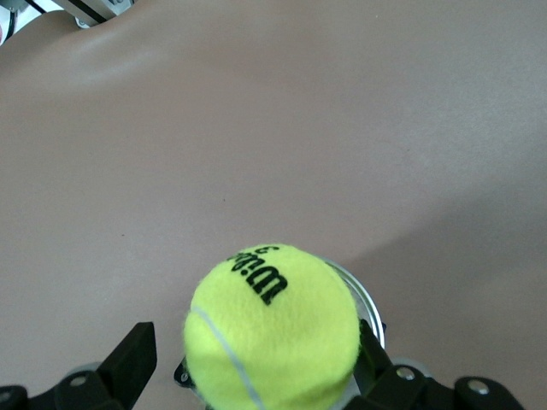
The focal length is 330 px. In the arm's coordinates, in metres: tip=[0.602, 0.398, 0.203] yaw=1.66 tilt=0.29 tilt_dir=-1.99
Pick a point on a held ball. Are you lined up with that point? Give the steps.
Held ball: at (272, 328)
Spot straight below the gripper: (253, 326)
Gap right in the image ≈ 0.021 m
Gap up in the image ≈ 0.015 m
Image right, in the arm's axes = (cos(yaw), sin(yaw)) = (cos(1.66), sin(1.66)) = (-0.089, 0.996)
Image up, in the arm's axes = (-sin(yaw), cos(yaw)) = (-0.996, -0.089)
Move = gap right · image right + gap up · image up = 0.021 · (-0.089, 0.996) + 0.015 · (-0.996, -0.089) = (-0.017, 0.020) m
Target = tip + move = (0.602, 0.398) + (-0.017, 0.020) = (0.585, 0.418) m
Distance to move = √((-0.017)² + 0.020²) = 0.026 m
Lined up (within 0.02 m)? 0.026 ≥ 0.02, so no
